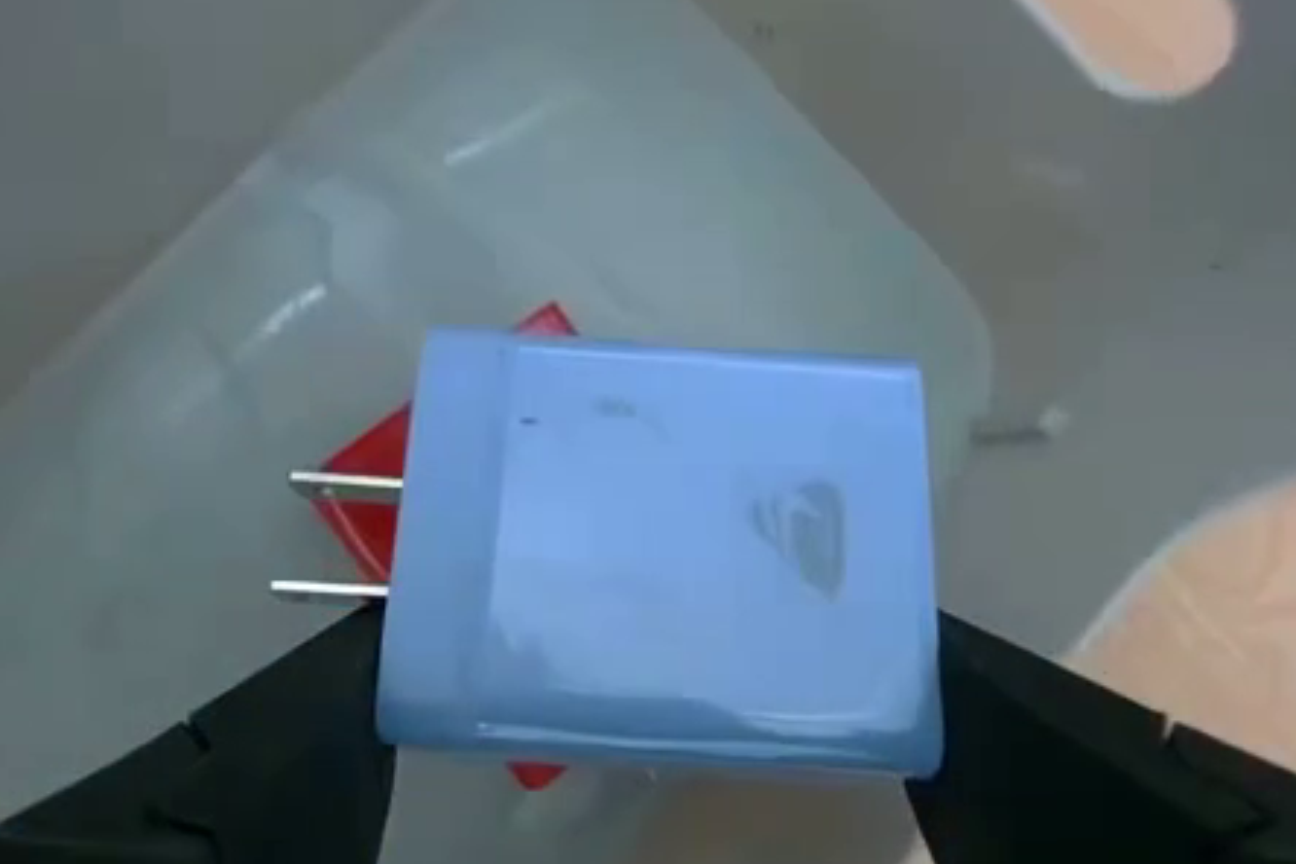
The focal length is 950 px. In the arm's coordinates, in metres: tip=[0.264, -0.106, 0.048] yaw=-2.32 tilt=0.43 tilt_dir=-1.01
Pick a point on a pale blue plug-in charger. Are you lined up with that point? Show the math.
Pale blue plug-in charger: at (655, 553)
Spot straight below the gripper: (639, 641)
Offset right in the image ≈ -0.002 m
Offset up in the image ≈ 0.011 m
Image right, in the arm's axes = (cos(yaw), sin(yaw)) = (cos(-2.32), sin(-2.32)) = (-0.681, -0.732)
Image up, in the arm's axes = (-sin(yaw), cos(yaw)) = (0.732, -0.681)
Move = offset right × image right + offset up × image up = -0.002 × (-0.681, -0.732) + 0.011 × (0.732, -0.681) = (0.009, -0.006) m
New position = tip + move = (0.264, -0.106) + (0.009, -0.006) = (0.273, -0.112) m
Length of the move = √(0.009² + (-0.006)²) = 0.011 m
Lined up (within 0.02 m)? 0.011 < 0.02, so yes
